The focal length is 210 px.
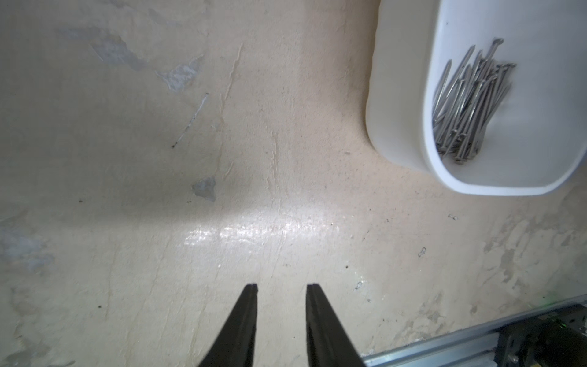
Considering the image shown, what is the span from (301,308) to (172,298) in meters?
0.106

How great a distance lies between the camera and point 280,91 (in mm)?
147

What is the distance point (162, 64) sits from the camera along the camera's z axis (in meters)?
0.125

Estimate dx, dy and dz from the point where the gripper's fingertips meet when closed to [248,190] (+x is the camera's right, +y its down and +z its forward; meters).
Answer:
(-0.029, -0.043, 0.058)

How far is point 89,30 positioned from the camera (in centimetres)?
11.3

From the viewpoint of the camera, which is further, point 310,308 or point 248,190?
point 248,190

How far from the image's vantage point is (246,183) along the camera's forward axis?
0.497ft

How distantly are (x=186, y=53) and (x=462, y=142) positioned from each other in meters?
0.246

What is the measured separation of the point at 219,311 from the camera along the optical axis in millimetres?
163

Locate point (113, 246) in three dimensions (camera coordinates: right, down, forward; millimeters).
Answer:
(-114, 42, 135)

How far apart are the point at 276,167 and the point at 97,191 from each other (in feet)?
0.374

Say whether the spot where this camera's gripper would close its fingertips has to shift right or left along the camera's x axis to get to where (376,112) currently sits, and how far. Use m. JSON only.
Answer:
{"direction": "right", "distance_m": 0.064}

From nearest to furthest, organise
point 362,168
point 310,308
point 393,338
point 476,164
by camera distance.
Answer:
1. point 310,308
2. point 362,168
3. point 476,164
4. point 393,338

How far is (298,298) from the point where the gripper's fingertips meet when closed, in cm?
9.9

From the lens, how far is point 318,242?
0.582 ft

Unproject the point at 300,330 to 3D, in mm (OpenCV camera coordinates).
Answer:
(13, 130, 188)

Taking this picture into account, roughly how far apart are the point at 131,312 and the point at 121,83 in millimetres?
143

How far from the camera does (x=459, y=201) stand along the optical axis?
21.8 cm

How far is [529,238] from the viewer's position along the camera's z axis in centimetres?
26.6

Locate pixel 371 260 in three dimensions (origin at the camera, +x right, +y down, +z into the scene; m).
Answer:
(0.081, 0.073, 0.198)

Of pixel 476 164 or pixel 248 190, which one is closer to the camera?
pixel 248 190

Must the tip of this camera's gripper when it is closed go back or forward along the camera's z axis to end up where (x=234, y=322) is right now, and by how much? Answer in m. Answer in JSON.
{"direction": "back", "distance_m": 0.024}

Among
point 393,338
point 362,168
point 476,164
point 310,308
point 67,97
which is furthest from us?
point 393,338

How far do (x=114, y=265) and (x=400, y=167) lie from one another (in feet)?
0.768

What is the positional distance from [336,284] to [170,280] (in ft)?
0.455

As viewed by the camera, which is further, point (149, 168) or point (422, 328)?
point (422, 328)

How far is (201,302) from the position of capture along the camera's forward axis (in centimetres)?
15.8
